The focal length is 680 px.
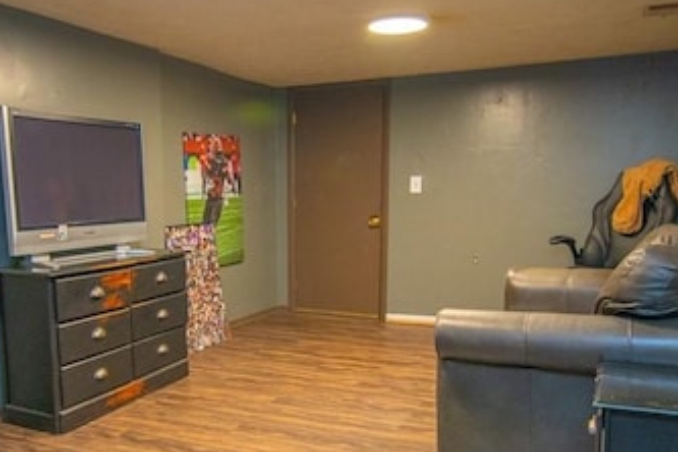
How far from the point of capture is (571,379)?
2471mm

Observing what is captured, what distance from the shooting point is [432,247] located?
20.5 feet

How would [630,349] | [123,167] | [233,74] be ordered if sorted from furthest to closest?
1. [233,74]
2. [123,167]
3. [630,349]

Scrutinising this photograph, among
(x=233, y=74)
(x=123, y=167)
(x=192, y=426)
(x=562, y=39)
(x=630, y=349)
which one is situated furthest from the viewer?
(x=233, y=74)

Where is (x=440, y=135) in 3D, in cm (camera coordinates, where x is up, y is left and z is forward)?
(76, -87, 617)

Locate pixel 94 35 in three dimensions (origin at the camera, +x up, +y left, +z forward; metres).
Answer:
(1.16, 1.51, 4.19)

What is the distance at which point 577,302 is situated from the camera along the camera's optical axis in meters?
3.86

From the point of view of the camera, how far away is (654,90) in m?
5.60

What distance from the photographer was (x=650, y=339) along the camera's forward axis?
230 centimetres

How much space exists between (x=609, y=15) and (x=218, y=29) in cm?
229

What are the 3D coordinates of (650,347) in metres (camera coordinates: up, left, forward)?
(-0.40, -1.01, 2.29)

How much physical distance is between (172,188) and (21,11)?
1.73 meters

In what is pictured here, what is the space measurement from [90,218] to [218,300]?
1.86 m

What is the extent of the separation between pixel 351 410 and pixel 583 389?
1580 millimetres

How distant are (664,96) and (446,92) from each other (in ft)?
5.40

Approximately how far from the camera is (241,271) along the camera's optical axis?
20.1ft

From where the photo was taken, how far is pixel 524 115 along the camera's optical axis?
5935 millimetres

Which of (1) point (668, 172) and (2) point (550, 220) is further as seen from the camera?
(2) point (550, 220)

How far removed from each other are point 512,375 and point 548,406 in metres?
0.17

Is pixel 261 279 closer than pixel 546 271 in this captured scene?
No

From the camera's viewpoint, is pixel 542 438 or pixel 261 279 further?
pixel 261 279

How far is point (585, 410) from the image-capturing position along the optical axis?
2.47m

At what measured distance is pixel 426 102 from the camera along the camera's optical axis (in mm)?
6189
